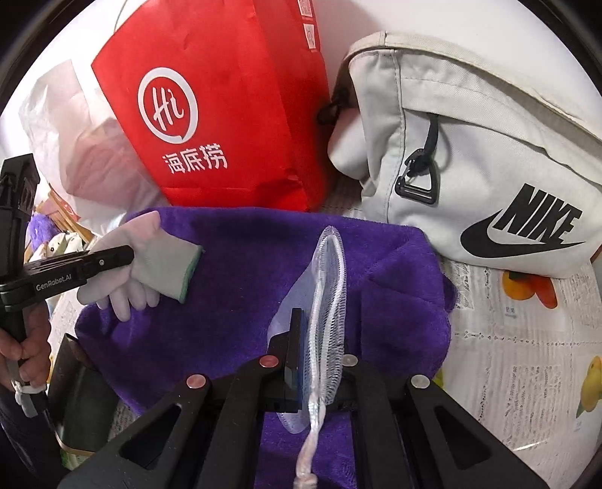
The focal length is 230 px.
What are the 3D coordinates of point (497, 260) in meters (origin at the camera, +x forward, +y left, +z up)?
(0.148, -0.163, -0.004)

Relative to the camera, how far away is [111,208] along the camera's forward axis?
0.808 ft

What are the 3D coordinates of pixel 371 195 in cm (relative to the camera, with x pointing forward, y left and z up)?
(19.0, -5.6, 5.2)

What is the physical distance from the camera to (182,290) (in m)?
0.20

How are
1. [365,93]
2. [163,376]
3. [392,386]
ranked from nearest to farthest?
[392,386] < [365,93] < [163,376]

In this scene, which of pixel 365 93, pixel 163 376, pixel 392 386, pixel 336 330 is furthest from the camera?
pixel 163 376

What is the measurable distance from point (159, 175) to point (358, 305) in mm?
280

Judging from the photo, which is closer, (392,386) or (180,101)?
(392,386)

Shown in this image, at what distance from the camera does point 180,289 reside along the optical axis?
201 mm

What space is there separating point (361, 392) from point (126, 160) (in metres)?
0.38

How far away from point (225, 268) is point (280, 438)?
16.2 centimetres

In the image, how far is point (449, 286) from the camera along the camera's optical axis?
6.52 inches

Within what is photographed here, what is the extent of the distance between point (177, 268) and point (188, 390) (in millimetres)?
172

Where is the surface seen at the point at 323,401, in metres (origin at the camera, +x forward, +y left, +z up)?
(0.068, -0.006, -0.050)

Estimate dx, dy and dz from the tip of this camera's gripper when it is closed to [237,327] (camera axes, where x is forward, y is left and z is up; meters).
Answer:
(0.052, 0.059, -0.023)

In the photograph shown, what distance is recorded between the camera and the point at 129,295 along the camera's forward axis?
168 mm

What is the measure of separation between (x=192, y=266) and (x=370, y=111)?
21.6 centimetres

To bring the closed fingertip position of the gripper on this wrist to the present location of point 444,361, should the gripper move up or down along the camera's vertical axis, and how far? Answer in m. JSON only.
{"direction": "down", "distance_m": 0.043}

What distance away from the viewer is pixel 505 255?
140 millimetres

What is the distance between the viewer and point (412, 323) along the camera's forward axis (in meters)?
0.12

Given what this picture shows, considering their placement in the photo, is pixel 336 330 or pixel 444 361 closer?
pixel 336 330

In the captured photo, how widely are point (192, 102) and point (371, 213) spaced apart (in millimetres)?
182

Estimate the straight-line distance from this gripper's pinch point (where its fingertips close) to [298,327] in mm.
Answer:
31

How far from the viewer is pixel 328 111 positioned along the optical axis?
0.20 meters

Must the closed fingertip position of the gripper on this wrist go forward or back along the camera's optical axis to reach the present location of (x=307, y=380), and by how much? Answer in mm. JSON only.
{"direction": "back", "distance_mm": 53}

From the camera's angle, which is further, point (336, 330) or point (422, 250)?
point (422, 250)

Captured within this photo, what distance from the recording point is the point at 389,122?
0.467ft
